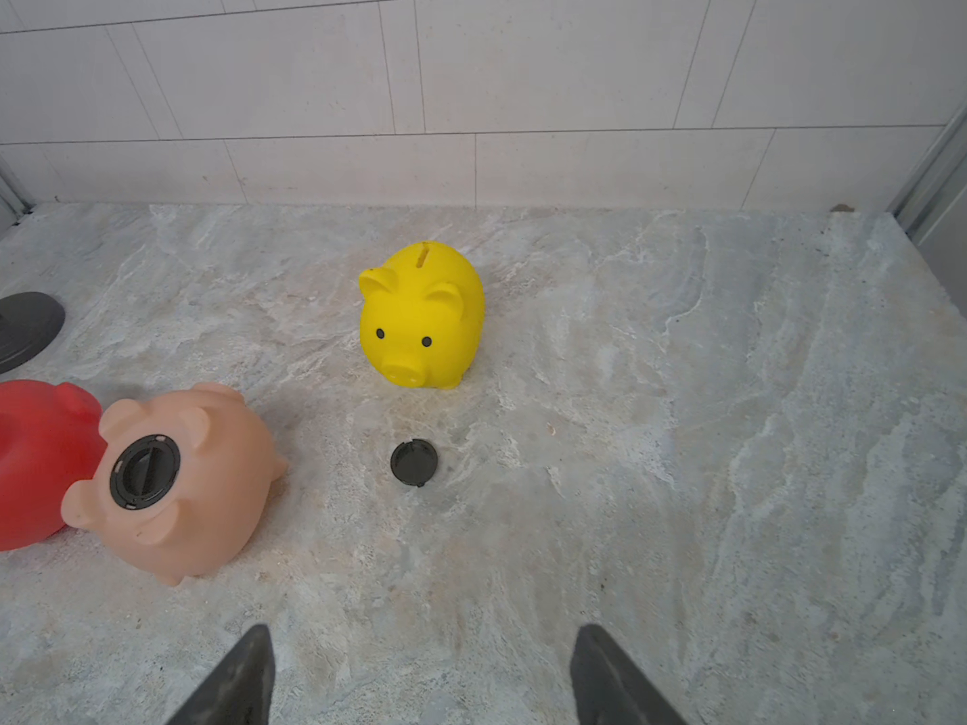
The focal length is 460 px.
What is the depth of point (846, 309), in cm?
40.9
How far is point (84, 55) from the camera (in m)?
0.556
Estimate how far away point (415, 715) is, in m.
0.265
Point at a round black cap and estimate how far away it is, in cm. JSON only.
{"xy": [413, 463], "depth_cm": 35.6}
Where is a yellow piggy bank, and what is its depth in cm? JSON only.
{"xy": [422, 314], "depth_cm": 33.3}
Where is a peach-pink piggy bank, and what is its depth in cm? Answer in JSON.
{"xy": [174, 497], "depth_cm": 26.2}
